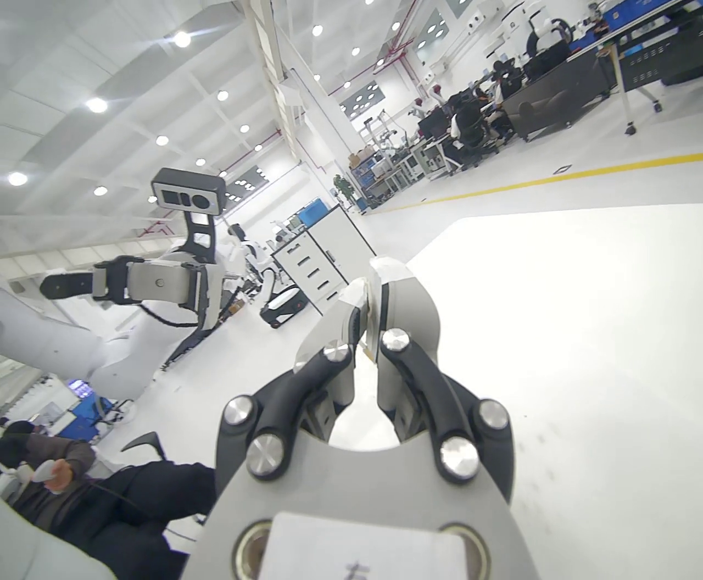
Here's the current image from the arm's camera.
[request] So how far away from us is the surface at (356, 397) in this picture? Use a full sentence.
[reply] In camera coordinates, the surface at (356, 397) has a depth of 0.40 m.
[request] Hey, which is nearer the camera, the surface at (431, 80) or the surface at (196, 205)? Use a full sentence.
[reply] Weighing the surface at (431, 80) against the surface at (196, 205) for camera distance, the nearer is the surface at (196, 205).
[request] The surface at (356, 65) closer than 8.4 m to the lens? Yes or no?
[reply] Yes
